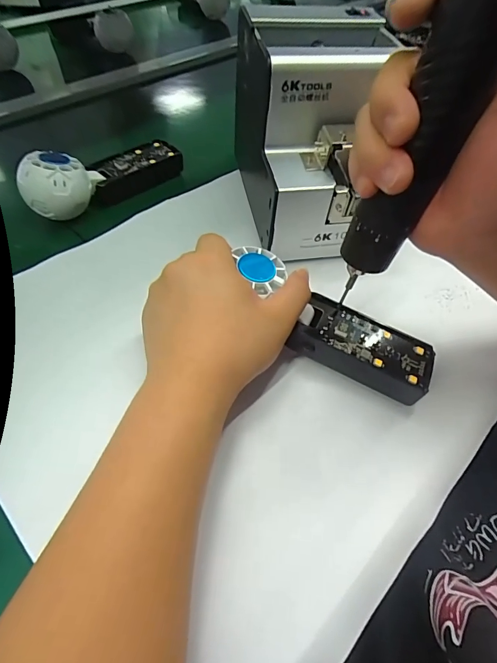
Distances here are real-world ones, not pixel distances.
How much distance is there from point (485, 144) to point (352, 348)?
0.141 metres

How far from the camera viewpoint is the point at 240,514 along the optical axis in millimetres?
225

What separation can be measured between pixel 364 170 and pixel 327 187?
102 millimetres

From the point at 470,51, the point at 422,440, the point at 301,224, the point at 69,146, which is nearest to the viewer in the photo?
the point at 470,51

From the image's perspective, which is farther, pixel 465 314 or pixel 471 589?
pixel 465 314

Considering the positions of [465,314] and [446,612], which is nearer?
[446,612]

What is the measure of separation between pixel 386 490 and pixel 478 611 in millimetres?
69

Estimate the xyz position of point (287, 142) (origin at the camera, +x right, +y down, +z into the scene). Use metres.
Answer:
(0.032, -0.156, 0.313)

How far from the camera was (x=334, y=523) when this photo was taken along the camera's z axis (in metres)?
0.227

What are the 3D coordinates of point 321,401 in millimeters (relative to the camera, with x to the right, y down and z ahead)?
(52, 50, 272)

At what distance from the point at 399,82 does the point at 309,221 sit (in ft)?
0.479

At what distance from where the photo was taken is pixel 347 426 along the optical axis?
0.259 m

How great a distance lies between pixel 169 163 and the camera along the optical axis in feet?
1.439

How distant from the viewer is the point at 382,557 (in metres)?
0.222

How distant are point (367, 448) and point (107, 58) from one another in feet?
2.907

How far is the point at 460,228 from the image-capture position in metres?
0.193

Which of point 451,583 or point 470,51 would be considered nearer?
point 470,51

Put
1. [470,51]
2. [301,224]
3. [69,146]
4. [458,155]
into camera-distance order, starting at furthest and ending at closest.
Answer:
[69,146]
[301,224]
[458,155]
[470,51]

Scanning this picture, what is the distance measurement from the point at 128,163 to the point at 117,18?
43.1cm

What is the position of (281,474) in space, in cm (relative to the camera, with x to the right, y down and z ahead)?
(2.1, 9.1, 24.0)

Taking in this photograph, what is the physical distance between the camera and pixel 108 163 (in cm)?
42.2

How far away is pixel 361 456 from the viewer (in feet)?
0.809

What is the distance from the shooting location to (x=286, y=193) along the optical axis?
0.293 metres
